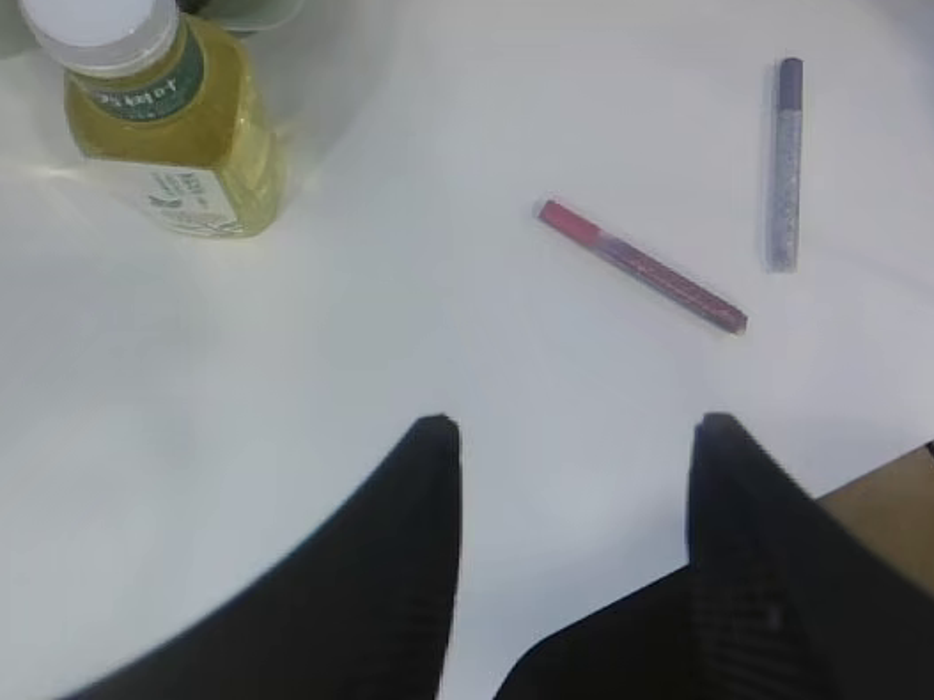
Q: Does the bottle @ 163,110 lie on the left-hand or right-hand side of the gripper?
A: Going by the photo, left.
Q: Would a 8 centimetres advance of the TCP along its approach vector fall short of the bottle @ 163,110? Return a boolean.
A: True
